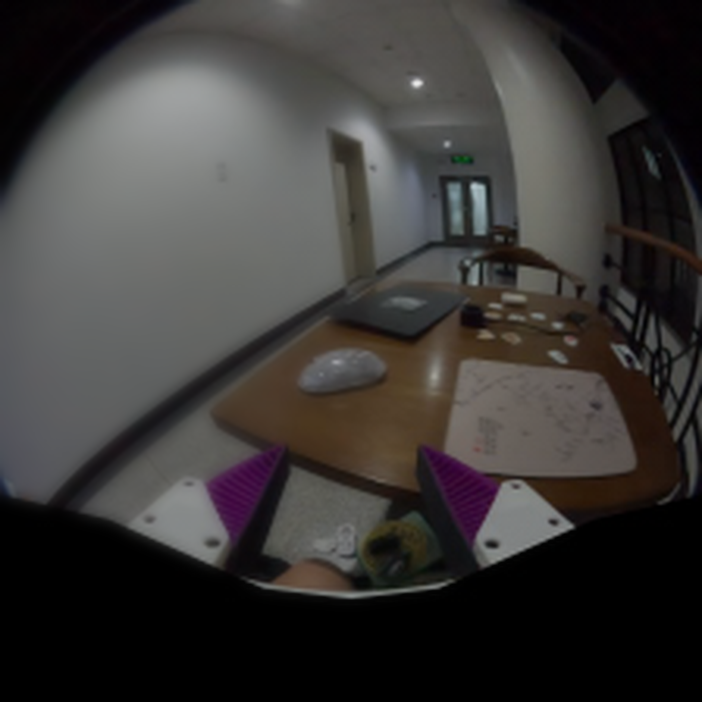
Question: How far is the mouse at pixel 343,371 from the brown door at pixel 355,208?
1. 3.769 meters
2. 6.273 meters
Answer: 1.

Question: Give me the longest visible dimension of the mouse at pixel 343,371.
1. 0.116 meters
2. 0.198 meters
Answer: 1.

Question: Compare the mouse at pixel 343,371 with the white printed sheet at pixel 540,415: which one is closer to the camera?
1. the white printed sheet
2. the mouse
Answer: 1.

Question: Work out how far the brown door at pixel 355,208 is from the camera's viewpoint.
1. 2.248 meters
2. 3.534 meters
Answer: 2.

